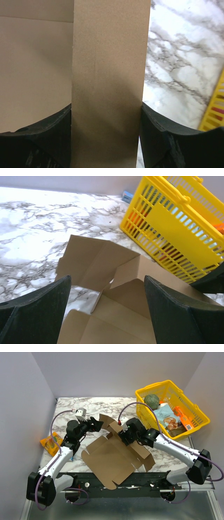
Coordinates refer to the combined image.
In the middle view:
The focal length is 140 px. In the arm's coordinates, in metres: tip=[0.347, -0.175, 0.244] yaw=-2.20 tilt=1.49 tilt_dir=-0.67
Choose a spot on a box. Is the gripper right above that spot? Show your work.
Box: pixel (101, 260)
Going straight down, the gripper lands at: (70, 320)
Error right in the picture: about 0.019 m
Error up in the picture: about 0.083 m
Picture right, in the arm's axes = (cos(yaw), sin(yaw)) = (cos(-2.20), sin(-2.20)) = (-0.589, -0.808)
Picture up, in the arm's axes = (-sin(yaw), cos(yaw)) = (0.808, -0.589)
Move = error right * picture right + error up * picture up = 0.019 * (-0.589, -0.808) + 0.083 * (0.808, -0.589) = (0.056, -0.064) m
New position = tip + move = (0.347, -0.175) + (0.056, -0.064) = (0.403, -0.239) m
Length of the move = sqrt(0.056^2 + (-0.064)^2) = 0.085 m
Lined up (within 0.02 m)? 0.085 >= 0.02, so no
